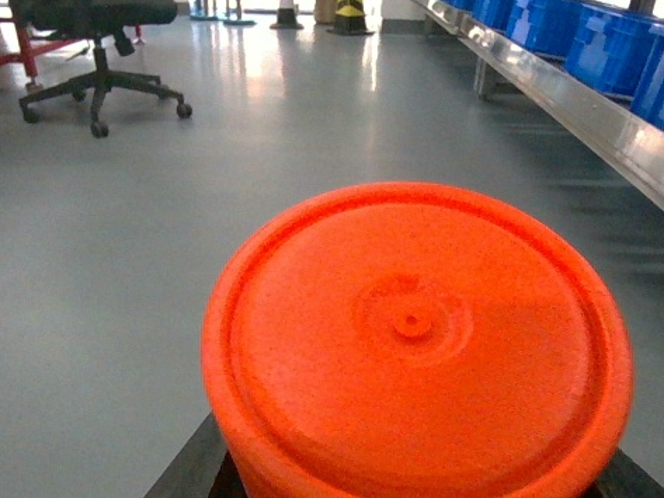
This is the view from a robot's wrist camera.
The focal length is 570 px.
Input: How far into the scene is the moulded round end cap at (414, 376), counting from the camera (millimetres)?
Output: 62 millimetres
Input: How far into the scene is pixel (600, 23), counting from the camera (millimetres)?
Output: 1305 millimetres
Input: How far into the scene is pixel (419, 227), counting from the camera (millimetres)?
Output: 70 millimetres
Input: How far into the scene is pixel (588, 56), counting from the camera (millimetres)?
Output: 1350 millimetres
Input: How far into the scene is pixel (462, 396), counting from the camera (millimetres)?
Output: 61 millimetres
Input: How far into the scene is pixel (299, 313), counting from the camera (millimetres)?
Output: 65 millimetres
